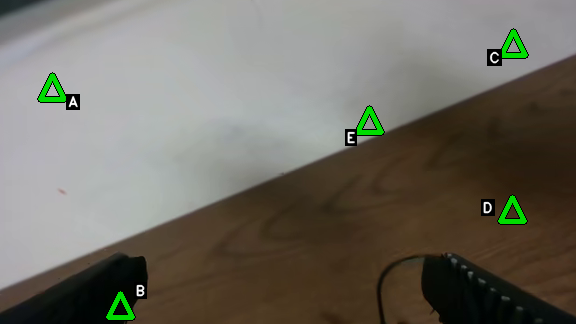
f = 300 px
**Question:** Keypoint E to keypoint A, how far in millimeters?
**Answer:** Around 474 millimeters

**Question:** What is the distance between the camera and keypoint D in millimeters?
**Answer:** Around 459 millimeters

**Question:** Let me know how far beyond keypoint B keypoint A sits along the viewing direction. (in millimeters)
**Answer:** Around 262 millimeters

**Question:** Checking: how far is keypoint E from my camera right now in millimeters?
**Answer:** Around 561 millimeters

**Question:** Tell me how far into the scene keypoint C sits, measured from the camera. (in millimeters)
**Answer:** Around 538 millimeters

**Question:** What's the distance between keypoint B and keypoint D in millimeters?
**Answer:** Around 541 millimeters

